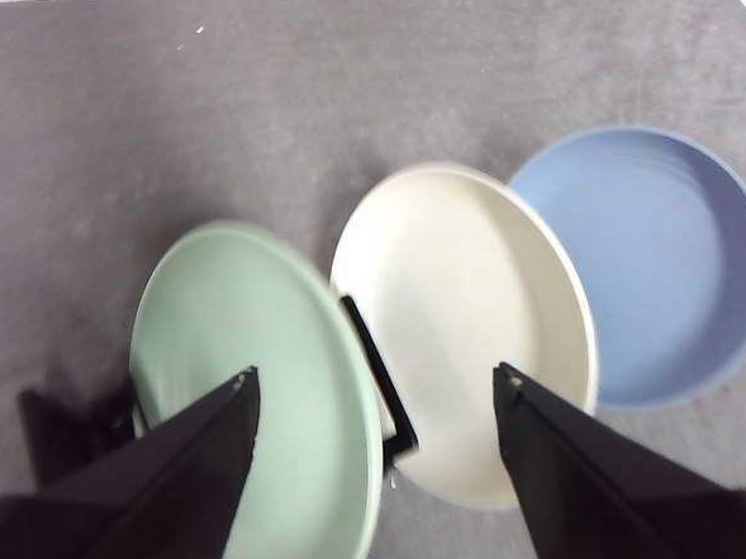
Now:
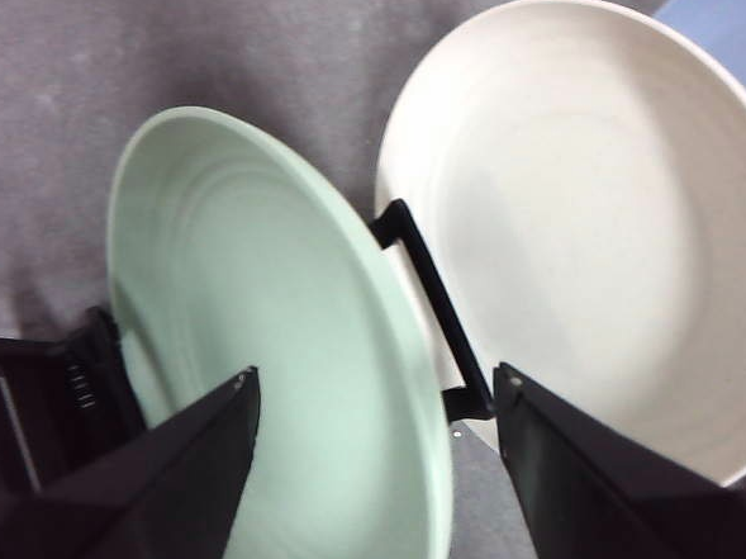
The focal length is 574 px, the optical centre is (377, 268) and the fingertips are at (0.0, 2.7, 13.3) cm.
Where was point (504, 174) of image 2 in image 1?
[419, 278]
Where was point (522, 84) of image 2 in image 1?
[426, 220]
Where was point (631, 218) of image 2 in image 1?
[499, 307]
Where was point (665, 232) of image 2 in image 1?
[519, 316]
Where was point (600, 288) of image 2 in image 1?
[485, 353]
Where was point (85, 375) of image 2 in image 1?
[104, 433]
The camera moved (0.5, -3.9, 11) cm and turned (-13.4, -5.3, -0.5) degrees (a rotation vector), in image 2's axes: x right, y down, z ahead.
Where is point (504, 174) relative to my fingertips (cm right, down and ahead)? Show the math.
Same point in image 1: (419, 278)
Lens distortion: small
Corrected for the turn = (419, 278) rotated by (13.4, 5.3, 0.5) degrees = (475, 142)
Disparity in y = 142 - 174 = -32 px
Pixels from centre = 142 - 268 = -126 px
Depth = (focal length * move down - pixels from centre * move ahead) / disparity = (574 * (-3.9) - (-126) * 11) / (-32) = (-2238.6 - (-1386)) / (-32) = -852.6 / (-32) = 26.6 cm
Right of the camera = (x - centre x) * depth / focal length = (504 - 377) * 26.6 / 574 = 5.9 cm
Down from the camera = (y - centre y) * depth / focal length = (174 - 268) * 26.6 / 574 = -4.4 cm
From the fingertips = (right, down, depth) - fingertips = (5.9, -4.4, 26.6) - (0.0, 2.7, 13.3) = (5.9, -7.1, 13.3) cm
If I closed now, would that point be between the fingertips? no
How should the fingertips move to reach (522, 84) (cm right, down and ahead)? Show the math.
Same point in image 1: (426, 220)
Lens distortion: small
Corrected for the turn = (426, 220) rotated by (13.4, 5.3, 0.5) degrees = (485, 79)
Disparity in x = 485 - 522 = -37 px
Pixels from centre = 485 - 377 = 108 px
Depth = (focal length * move right - pixels from centre * move ahead) / disparity = (574 * 0.5 - 108 * 11) / (-37) = (287 - 1188) / (-37) = -901 / (-37) = 24.4 cm
Right of the camera = (x - centre x) * depth / focal length = (522 - 377) * 24.4 / 574 = 6.2 cm
Down from the camera = (y - centre y) * depth / focal length = (84 - 268) * 24.4 / 574 = -7.8 cm
From the fingertips = (right, down, depth) - fingertips = (6.2, -7.8, 24.4) - (0.0, 2.7, 13.3) = (6.2, -10.5, 11.1) cm
If I closed now, would that point be between the fingertips? no
